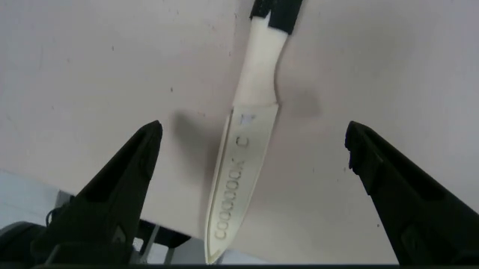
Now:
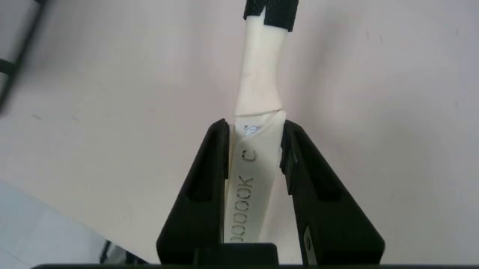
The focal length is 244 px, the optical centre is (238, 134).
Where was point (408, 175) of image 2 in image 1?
[393, 43]
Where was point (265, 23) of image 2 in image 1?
moved
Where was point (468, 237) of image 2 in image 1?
[448, 120]
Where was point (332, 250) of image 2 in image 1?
on the gripper
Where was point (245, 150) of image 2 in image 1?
moved
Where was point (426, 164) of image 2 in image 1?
[420, 26]
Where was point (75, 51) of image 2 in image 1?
out of view
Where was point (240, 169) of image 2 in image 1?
moved
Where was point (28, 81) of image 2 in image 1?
out of view
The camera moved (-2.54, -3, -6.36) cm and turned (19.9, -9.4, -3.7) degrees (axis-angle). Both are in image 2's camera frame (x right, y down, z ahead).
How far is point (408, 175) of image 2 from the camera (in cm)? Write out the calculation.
Match in image 1: (393, 43)
Lens distortion: small
With the camera's turn undone = (393, 43) rotated by (-19.9, 9.4, 3.7) degrees = (447, 138)
Parallax in x = 447 - 408 = 39 px
Pixels from centre = 447 - 238 = 209 px
Depth = (focal length · move right - pixels from centre · move ahead) / parallax = (244 · (-2.54) - 209 · (-6.36)) / 39 = (-619.76 - (-1329.24)) / 39 = 709.48 / 39 = 18.2 cm
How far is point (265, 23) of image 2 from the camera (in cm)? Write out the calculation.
Match in image 1: it moved, so can't triangulate
Depth ≈ 9.4 cm
